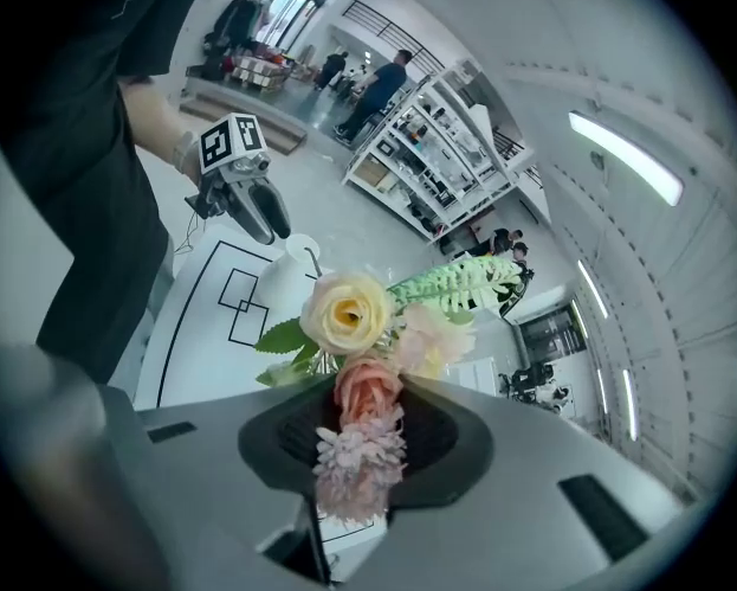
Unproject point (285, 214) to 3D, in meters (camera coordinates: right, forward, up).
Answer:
(-0.145, 0.277, 0.139)

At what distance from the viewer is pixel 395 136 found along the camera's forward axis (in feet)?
6.334

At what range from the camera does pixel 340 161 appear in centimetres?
251.8

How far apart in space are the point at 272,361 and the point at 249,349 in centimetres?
5.8

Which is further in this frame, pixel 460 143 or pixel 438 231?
pixel 438 231

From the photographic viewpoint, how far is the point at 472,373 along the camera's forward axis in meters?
1.044

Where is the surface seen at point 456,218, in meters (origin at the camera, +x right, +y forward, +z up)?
(1.716, 3.093, 1.500)

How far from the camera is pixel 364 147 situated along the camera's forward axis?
7.009ft

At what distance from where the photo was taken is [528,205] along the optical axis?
4106mm

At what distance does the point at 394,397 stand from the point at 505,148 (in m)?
7.696

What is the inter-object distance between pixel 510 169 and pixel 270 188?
3.715 meters

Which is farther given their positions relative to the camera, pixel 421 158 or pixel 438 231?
pixel 438 231

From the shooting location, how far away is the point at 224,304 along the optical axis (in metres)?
0.334

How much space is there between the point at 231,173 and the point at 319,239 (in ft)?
5.538

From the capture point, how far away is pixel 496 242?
3.060 metres

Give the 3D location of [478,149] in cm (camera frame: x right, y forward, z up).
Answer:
(162.4, 189.6, 213.6)

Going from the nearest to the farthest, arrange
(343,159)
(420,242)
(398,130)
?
(398,130) → (343,159) → (420,242)

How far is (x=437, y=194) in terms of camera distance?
329.3cm

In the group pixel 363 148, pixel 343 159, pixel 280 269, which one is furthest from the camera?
pixel 343 159

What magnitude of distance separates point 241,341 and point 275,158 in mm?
2432

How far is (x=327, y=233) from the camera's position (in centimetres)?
186.1

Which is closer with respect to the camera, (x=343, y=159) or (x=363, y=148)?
(x=363, y=148)

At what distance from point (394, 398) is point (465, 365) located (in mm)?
1290
